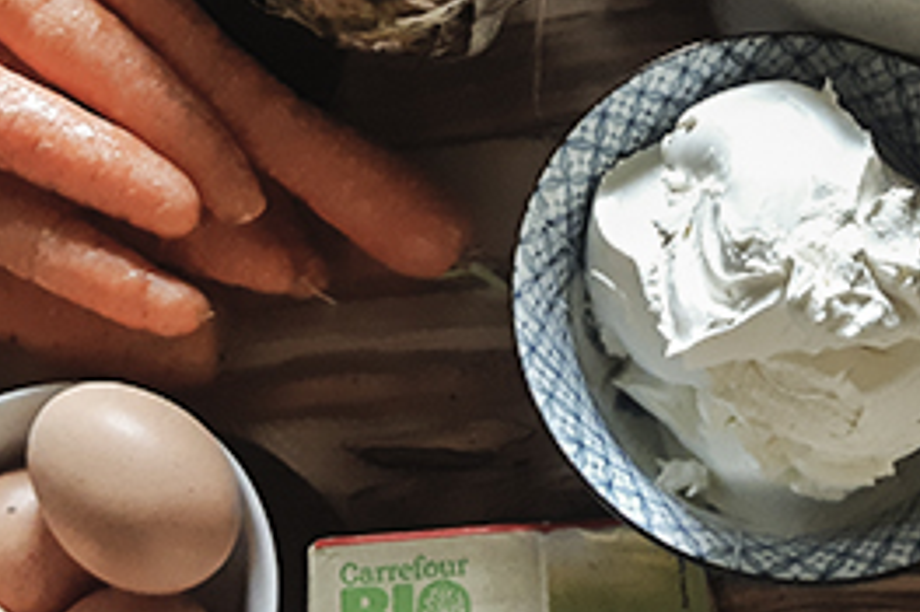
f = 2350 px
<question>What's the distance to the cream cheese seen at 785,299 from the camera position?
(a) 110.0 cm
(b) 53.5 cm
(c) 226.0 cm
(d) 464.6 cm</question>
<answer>b</answer>
